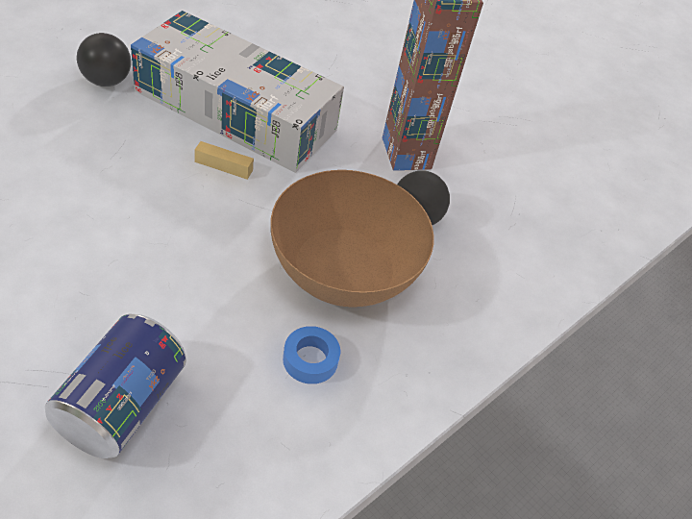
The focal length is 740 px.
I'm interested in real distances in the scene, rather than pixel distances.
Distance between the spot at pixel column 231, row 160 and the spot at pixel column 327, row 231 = 147 mm
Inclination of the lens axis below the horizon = 49 degrees
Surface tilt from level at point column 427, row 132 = 90 degrees
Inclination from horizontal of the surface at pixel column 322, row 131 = 90 degrees
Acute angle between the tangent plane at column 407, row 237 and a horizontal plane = 60 degrees
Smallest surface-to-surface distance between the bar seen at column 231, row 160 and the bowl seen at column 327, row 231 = 97 mm
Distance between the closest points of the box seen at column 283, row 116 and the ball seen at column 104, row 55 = 8 mm
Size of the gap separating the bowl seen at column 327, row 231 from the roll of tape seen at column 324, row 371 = 27 mm
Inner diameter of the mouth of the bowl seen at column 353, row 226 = 169 mm
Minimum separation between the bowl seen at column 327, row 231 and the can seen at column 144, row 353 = 129 mm
